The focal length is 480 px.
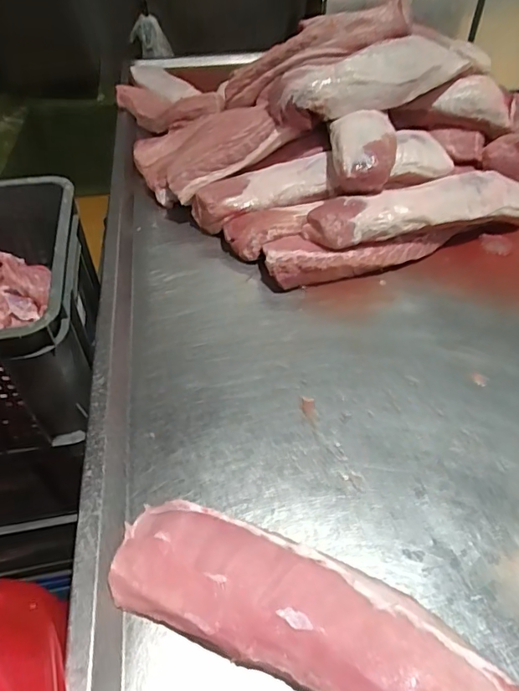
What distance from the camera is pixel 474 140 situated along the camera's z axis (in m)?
1.09

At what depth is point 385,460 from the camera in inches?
24.70

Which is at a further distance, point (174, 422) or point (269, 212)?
point (269, 212)

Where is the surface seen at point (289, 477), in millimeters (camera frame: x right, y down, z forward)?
(38, 168, 613)

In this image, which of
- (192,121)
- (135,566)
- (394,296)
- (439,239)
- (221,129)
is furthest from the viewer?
(192,121)

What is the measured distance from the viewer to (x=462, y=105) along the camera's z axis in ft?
3.56

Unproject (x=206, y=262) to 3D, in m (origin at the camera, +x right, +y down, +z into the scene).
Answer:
(-0.103, -0.161, 0.930)

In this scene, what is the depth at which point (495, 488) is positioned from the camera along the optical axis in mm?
600

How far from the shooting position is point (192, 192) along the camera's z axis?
3.184ft

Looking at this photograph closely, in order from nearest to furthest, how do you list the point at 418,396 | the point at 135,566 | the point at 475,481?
the point at 135,566 < the point at 475,481 < the point at 418,396

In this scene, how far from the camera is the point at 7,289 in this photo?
0.77m

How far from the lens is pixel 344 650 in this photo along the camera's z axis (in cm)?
43.3

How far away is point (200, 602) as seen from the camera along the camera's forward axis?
46.2 cm

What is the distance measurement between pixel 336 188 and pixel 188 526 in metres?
0.70

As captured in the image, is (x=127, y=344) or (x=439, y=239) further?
(x=439, y=239)

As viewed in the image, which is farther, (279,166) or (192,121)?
(192,121)

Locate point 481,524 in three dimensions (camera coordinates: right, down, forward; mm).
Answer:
(263, 212, 568)

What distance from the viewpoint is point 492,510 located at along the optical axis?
580 mm

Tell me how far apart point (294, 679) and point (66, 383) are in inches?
18.13

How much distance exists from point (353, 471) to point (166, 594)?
27.0cm

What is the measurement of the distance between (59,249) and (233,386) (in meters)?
0.31

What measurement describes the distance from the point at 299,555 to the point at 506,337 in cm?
52.7

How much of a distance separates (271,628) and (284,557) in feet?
0.22
